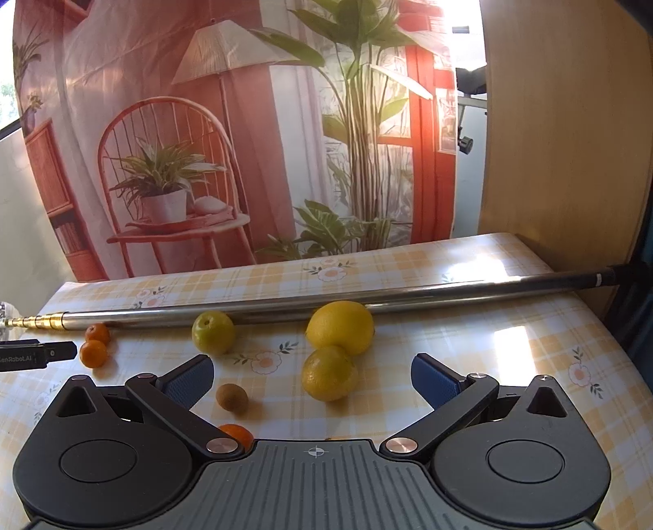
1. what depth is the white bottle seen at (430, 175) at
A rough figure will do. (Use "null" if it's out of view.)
null
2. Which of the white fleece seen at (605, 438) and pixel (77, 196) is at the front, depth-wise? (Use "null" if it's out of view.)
null
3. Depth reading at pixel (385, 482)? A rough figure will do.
46 mm
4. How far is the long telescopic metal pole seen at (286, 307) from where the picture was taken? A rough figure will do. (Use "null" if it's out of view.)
329 mm
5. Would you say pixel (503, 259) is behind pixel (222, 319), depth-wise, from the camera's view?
yes
